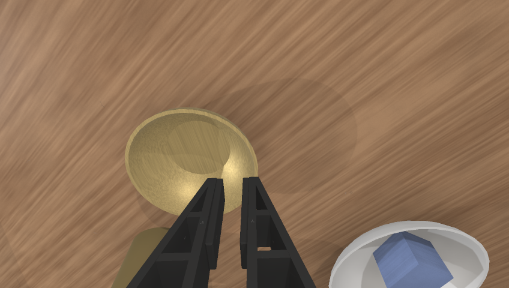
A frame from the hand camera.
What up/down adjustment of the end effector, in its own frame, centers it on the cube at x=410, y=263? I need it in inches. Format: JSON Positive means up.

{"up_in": -6.9}

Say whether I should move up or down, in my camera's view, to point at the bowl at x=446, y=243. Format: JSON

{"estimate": "down"}

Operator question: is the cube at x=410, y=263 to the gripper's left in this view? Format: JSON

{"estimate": false}

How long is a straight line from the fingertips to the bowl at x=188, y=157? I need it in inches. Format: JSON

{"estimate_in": 6.9}

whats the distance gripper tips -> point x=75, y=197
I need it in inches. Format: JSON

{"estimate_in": 10.8}

